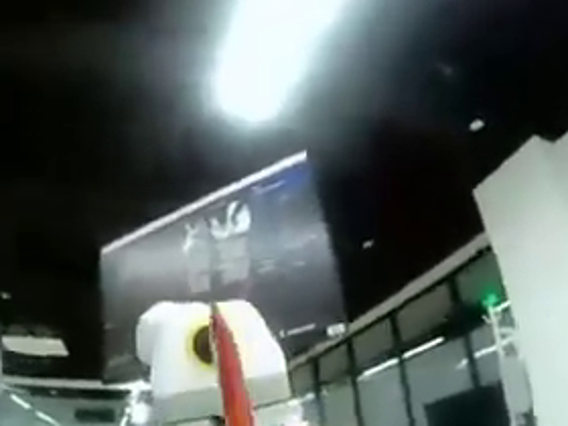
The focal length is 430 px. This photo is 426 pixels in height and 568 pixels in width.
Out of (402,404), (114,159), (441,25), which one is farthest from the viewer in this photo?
(402,404)

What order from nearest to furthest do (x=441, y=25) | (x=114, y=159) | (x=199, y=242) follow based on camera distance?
(x=199, y=242) → (x=441, y=25) → (x=114, y=159)

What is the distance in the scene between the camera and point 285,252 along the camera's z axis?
752mm

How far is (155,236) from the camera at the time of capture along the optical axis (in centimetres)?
93.8

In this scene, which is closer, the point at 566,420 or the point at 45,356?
the point at 566,420

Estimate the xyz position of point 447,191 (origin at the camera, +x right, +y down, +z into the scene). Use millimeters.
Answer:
(1204, -174, 3005)

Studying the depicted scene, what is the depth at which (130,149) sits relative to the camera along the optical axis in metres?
2.357

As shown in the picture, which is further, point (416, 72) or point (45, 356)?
point (45, 356)

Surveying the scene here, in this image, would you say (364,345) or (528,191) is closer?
(528,191)

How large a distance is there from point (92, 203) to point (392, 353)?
3.344 m

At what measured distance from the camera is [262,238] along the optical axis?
2.579 feet

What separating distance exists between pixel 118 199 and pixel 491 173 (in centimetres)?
260.2

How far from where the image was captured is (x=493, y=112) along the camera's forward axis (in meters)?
2.399

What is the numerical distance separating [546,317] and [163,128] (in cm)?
255.5

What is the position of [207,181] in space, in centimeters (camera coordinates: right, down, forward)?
(-47.3, -19.9, 265.4)

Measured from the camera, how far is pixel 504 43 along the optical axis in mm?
2000

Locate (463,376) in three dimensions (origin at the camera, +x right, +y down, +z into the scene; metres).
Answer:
(1.664, 1.432, 3.453)

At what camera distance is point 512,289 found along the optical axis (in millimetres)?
2545

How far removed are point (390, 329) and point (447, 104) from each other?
9.237 ft

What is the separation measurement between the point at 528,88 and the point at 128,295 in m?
2.489

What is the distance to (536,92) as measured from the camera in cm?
227.0

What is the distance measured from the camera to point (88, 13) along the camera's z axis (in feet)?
5.459

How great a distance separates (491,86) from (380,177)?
38.03 inches
